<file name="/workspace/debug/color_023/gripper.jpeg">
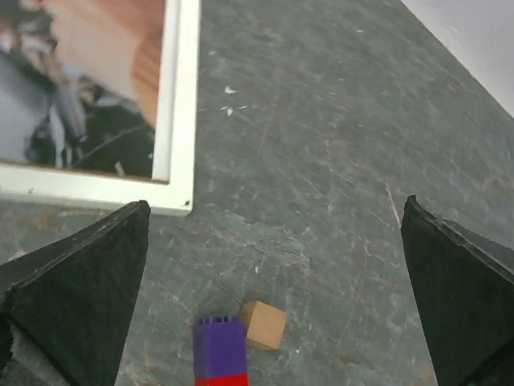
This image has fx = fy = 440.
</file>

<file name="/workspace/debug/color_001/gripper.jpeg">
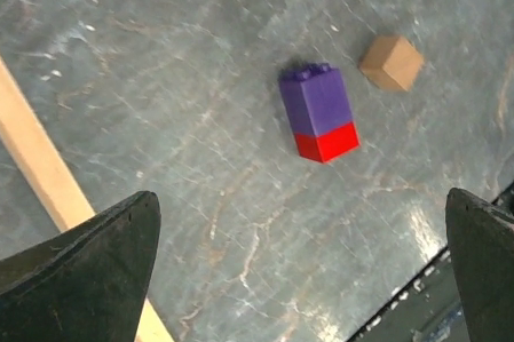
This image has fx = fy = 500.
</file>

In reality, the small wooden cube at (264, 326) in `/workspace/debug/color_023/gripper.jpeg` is 3.6 centimetres wide.
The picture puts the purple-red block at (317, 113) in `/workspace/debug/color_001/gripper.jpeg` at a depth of 32.6 centimetres.
